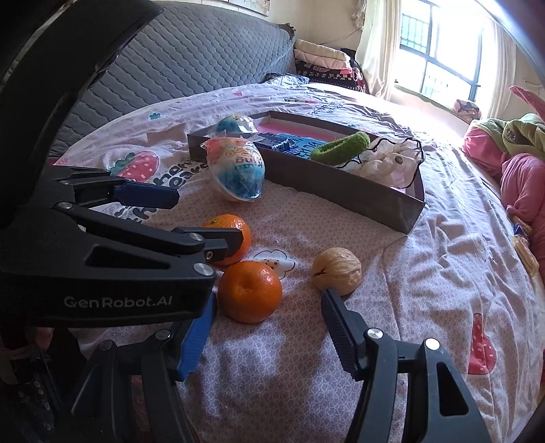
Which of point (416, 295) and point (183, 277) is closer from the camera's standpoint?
point (183, 277)

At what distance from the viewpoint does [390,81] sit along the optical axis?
1.66 meters

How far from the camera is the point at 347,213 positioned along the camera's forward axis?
18.7 cm

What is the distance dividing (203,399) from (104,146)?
1.461 feet

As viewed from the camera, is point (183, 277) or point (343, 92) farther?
point (343, 92)

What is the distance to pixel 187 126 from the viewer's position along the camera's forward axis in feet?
1.14

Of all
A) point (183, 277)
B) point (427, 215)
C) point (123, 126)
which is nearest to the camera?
point (183, 277)

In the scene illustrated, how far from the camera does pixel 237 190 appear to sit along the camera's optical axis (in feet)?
0.55

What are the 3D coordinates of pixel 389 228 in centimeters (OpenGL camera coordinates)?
(11.5, 1.0, -17.8)

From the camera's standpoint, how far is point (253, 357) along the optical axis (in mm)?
100

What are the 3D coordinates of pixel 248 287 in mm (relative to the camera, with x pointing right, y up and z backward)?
(-12, -27, -112)

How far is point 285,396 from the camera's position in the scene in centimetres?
8.6

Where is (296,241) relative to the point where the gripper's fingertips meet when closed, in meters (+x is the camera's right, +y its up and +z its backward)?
(0.019, 0.034, -0.035)

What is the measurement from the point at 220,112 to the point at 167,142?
17.8 cm

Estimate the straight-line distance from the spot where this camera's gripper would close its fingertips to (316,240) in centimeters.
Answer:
6.3

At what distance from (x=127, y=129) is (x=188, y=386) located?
1.717 feet

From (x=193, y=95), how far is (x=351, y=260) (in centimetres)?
86.5

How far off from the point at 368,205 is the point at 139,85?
33.71 inches

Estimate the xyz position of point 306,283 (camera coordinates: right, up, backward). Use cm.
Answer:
(2.5, -3.1, -13.9)

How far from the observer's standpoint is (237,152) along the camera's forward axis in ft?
0.54

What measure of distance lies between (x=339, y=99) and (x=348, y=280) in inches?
34.08

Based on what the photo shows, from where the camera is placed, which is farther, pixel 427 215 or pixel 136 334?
pixel 427 215

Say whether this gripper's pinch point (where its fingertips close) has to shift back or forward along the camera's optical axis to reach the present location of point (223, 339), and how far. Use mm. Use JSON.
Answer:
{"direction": "back", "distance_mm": 23}

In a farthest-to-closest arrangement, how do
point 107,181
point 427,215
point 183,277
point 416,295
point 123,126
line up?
point 123,126
point 427,215
point 416,295
point 107,181
point 183,277

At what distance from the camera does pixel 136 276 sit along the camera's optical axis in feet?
0.16

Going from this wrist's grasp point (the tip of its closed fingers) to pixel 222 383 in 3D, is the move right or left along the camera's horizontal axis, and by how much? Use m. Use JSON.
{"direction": "left", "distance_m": 0.026}

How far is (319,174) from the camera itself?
192 millimetres
